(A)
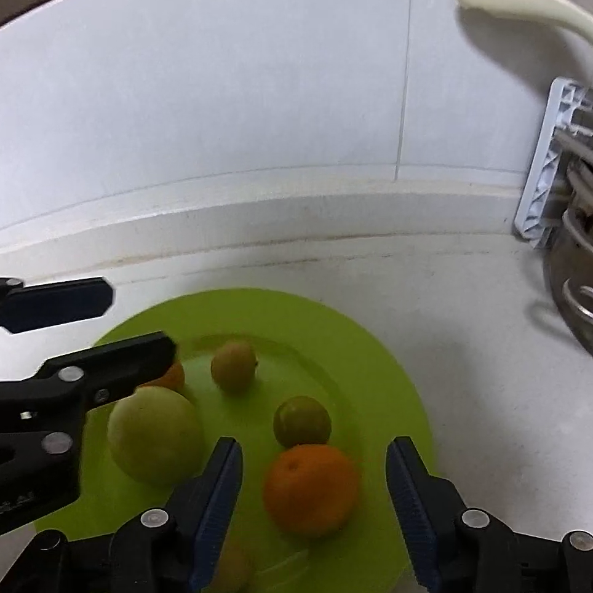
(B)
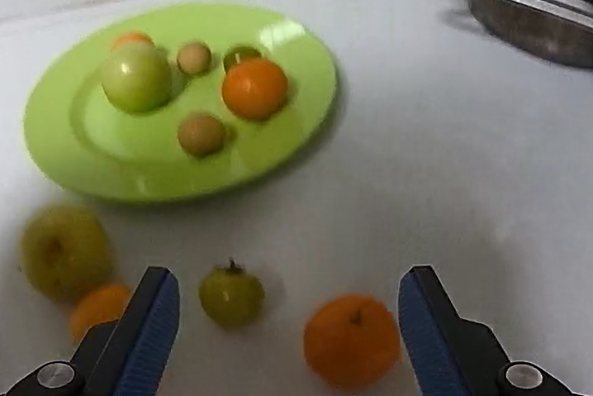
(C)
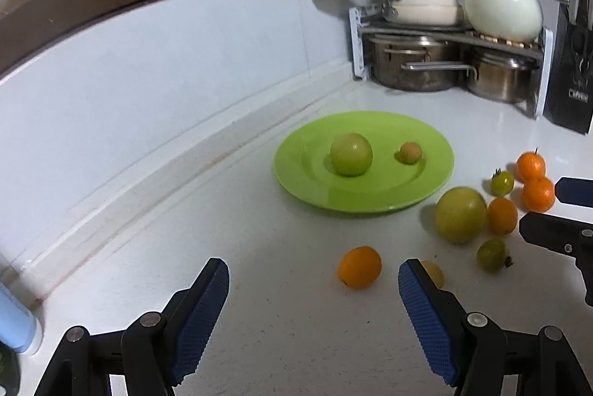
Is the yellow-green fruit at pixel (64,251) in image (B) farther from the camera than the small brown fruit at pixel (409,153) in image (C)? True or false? False
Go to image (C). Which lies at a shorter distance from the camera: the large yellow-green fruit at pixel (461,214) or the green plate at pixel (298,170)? The large yellow-green fruit
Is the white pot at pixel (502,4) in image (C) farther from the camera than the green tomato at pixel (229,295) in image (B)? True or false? True
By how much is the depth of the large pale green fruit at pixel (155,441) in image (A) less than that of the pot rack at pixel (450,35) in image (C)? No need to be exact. 26 cm
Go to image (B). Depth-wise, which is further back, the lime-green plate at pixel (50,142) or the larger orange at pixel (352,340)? The lime-green plate
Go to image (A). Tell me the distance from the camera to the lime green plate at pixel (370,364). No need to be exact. Around 21 cm
